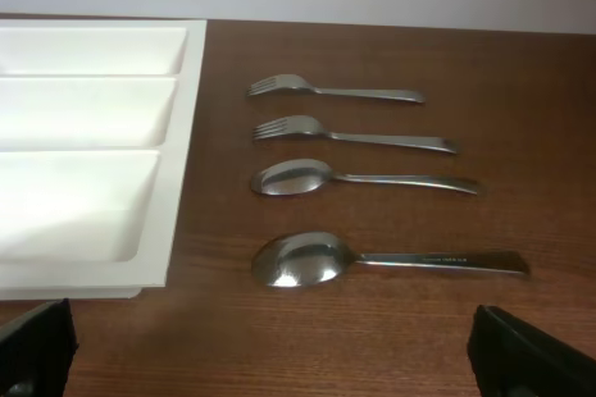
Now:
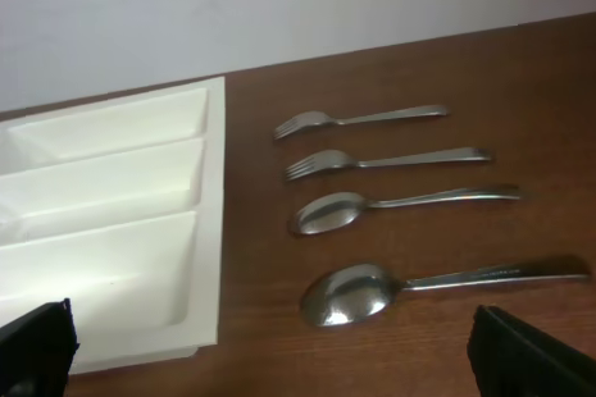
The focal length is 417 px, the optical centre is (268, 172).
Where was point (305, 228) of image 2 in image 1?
[267, 188]
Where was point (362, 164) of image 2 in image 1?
[333, 135]
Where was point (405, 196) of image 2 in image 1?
[371, 173]
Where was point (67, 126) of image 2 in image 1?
[26, 37]
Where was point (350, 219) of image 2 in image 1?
[314, 187]
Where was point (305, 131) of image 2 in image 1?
[281, 92]
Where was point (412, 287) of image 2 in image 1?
[365, 261]
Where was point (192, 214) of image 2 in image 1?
[154, 154]
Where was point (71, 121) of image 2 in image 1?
[31, 33]
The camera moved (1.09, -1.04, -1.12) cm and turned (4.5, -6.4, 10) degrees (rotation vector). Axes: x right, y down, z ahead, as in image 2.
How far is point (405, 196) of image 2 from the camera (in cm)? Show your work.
In image 1: (371, 173)
Lens distortion: small
Corrected for the turn = (371, 173) rotated by (-4.5, 6.4, -10) degrees = (423, 184)
Disparity in x = 423 - 405 = 18 px
Pixels from centre = 423 - 268 = 155 px
Depth = (focal length * move right - pixels from centre * move ahead) / disparity = (417 * 1.09 - 155 * (-1.12)) / 18 = (454.53 - (-173.6)) / 18 = 628.13 / 18 = 34.9 cm
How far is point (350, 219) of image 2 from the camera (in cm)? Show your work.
In image 1: (314, 187)
Lens distortion: small
Corrected for the turn = (314, 187) rotated by (-4.5, 6.4, -10) degrees = (367, 208)
Disparity in x = 367 - 350 = 17 px
Pixels from centre = 367 - 268 = 99 px
Depth = (focal length * move right - pixels from centre * move ahead) / disparity = (417 * 1.09 - 99 * (-1.12)) / 17 = (454.53 - (-110.88)) / 17 = 565.41 / 17 = 33.3 cm
